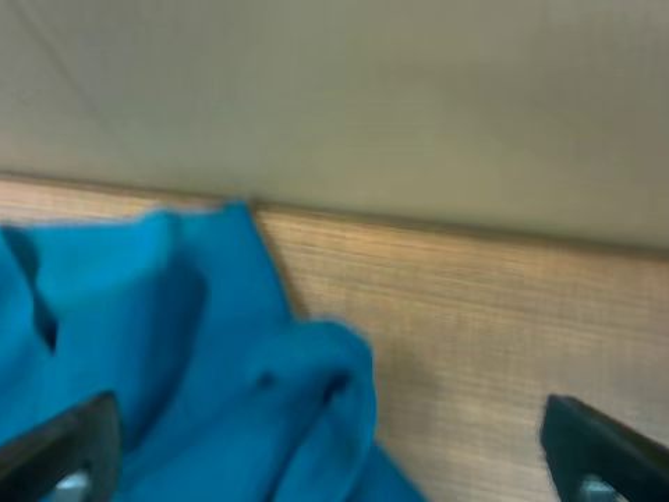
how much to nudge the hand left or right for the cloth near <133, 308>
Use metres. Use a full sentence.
To line the gripper up with the cloth near <133, 308>, it needs to move 0.098 m left.
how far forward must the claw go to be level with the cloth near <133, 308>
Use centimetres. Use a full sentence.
To be level with the cloth near <133, 308>, the gripper must still advance 10.7 cm.
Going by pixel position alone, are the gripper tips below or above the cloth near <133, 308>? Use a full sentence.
The gripper tips appear below the cloth near <133, 308> in the photo.
